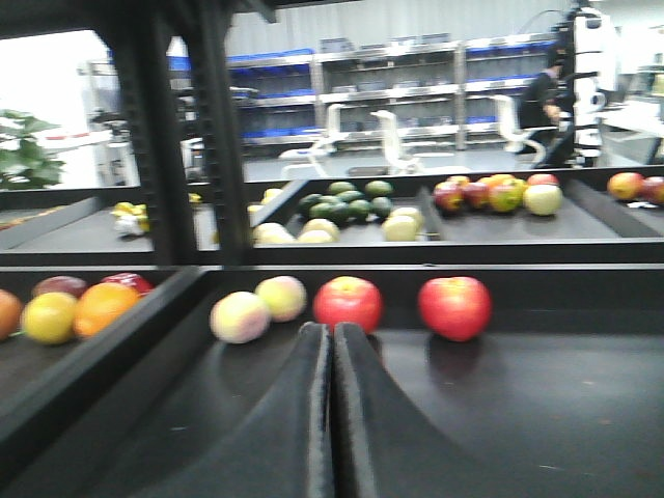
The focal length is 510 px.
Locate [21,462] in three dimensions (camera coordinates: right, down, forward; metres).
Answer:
(-0.297, 0.220, 0.501)

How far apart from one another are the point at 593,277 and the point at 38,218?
1.482 meters

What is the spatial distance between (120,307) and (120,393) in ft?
0.609

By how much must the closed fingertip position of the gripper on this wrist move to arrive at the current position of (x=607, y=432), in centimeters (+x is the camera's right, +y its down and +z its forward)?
(28.8, 17.4, 41.5)

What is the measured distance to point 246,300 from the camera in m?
0.764

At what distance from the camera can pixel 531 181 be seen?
1.453 m

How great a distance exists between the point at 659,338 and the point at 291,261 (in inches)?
23.78

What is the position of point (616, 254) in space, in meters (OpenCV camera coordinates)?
(0.491, 0.034, 0.881)

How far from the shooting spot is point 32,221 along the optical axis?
1.523 metres

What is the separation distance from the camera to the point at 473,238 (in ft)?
3.859

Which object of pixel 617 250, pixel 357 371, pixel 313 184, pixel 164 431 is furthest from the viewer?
pixel 313 184

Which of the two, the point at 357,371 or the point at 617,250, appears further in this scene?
the point at 617,250

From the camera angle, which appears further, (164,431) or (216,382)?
(216,382)

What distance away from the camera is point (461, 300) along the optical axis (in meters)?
0.710

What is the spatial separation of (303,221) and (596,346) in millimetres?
867

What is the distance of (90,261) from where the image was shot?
1.082 m

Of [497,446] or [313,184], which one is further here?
[313,184]

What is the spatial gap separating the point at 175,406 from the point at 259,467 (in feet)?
2.044

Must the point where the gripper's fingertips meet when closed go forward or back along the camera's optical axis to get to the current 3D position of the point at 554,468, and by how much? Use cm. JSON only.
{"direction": "forward", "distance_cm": 37.1}

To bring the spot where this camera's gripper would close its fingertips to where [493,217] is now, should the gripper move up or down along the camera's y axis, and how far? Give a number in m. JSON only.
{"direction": "up", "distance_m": 0.075}

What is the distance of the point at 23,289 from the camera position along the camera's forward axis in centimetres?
101.1

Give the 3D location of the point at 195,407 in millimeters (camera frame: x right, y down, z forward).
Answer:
(-162, 210, 628)

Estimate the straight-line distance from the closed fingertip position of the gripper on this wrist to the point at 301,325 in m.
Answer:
0.716

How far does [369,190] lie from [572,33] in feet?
4.198

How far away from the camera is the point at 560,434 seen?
537 mm

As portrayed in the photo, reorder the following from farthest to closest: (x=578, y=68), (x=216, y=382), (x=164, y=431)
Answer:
1. (x=578, y=68)
2. (x=216, y=382)
3. (x=164, y=431)

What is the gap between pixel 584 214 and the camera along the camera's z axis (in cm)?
132.3
